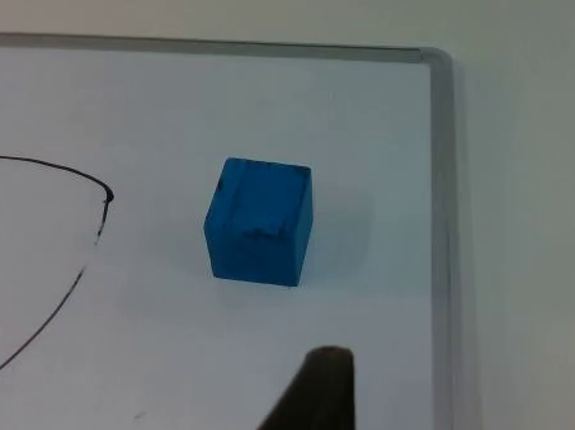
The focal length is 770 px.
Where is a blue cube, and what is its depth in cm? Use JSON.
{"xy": [259, 223], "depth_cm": 41.0}
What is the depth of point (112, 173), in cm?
50.0
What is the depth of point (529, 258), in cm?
46.8
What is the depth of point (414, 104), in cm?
55.2
